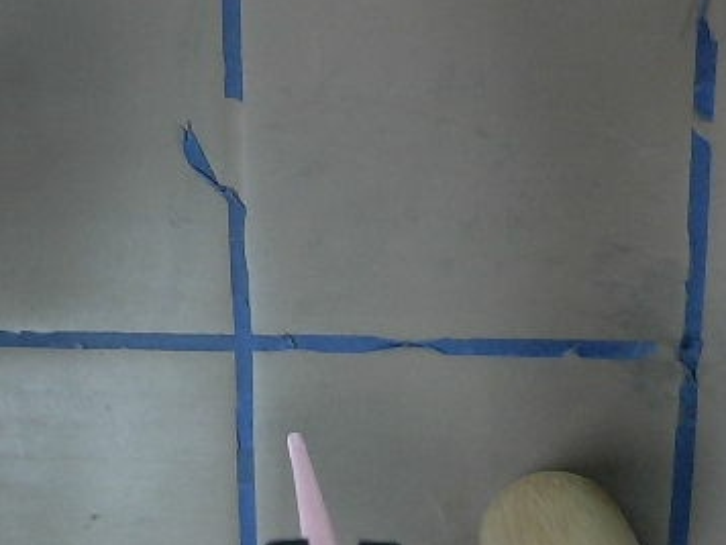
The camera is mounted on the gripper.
Input: Find the real distance, not the image one, between point x=68, y=452 and point x=135, y=19.
Output: 0.253 m
Input: What depth would a depth sensor at the camera report for point x=445, y=129?
Output: 0.494 m
Input: Depth of point x=60, y=217 from the viewer?
Output: 0.517 m
Input: Estimate the real-world distance between point x=445, y=129 and point x=156, y=147.
Output: 0.156 m
